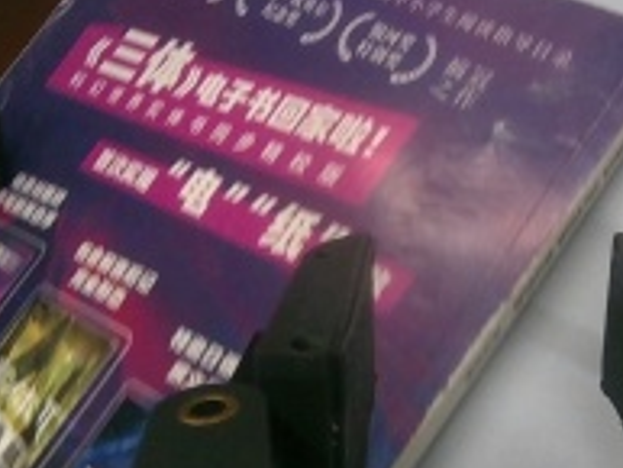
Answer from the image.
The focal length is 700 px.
Estimate the distance from the camera to the purple magazine at (234, 179).
=> about 17.7 cm
Taking depth into account, what's the distance between the purple magazine at (234, 179) and the surface at (498, 285)?
=> about 7.4 cm
what is distance of the surface at (521, 434) to the camera
=> about 12.7 cm
